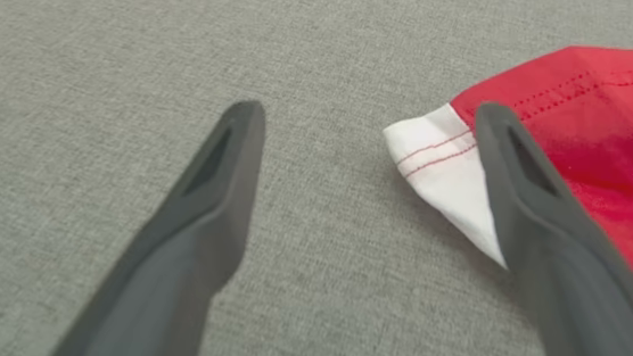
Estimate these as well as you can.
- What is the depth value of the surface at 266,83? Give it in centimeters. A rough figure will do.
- 24 cm.
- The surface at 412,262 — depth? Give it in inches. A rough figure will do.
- 7 in.
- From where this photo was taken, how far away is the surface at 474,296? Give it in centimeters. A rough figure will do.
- 18 cm.
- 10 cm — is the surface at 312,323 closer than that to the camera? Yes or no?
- No.
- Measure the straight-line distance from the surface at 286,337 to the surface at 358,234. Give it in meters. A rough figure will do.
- 0.04 m.
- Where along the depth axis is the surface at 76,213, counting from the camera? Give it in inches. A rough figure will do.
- 8 in.
